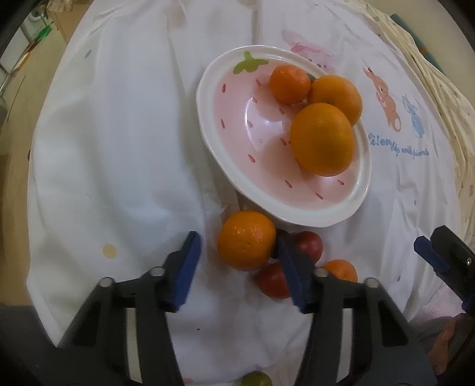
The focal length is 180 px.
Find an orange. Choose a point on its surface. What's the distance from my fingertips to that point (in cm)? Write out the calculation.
Where the fingertips would meet: at (238, 238), depth ~ 13.1 cm
Orange: at (246, 239), depth ~ 10.9 cm
Forward = object depth - fingertip depth = 10.9 - 13.1 = -2.2 cm
Right of the fingertips ~ 0.5 cm
Down from the fingertips ~ -0.5 cm
Total distance = sqrt(forward**2 + right**2 + down**2) = sqrt((-2.2)**2 + 0.5**2 + (-0.5)**2) = 2.3 cm
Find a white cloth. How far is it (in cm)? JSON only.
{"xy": [122, 170], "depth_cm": 10.6}
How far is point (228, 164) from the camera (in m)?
0.122
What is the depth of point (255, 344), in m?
0.118
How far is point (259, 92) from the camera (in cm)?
16.9
